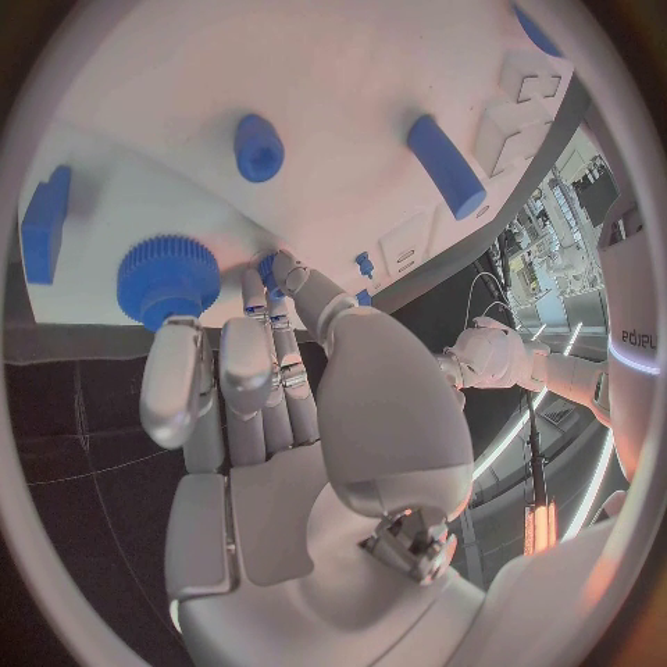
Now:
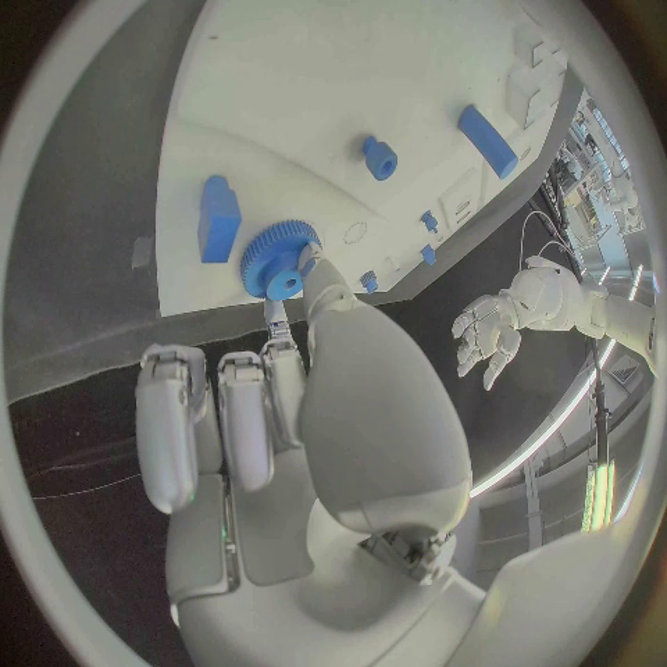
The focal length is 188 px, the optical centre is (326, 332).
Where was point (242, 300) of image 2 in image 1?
[118, 321]
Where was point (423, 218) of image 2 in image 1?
[357, 260]
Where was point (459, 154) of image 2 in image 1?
[408, 190]
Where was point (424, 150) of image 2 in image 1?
[355, 164]
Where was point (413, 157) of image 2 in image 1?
[337, 170]
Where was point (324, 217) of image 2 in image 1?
[210, 235]
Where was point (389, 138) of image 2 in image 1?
[294, 126]
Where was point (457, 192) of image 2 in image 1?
[401, 237]
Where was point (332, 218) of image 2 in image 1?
[223, 239]
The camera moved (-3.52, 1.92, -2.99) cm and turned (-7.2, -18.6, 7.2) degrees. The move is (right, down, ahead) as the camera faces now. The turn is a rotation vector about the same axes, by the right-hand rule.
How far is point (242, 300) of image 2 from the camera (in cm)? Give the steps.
In image 1: (118, 321)
Lens distortion: too large to triangulate
Depth by eye ≈ 15.3 cm
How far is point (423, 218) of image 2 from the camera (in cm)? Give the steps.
In image 1: (357, 260)
Lens distortion: too large to triangulate
Depth by eye ≈ 18.2 cm
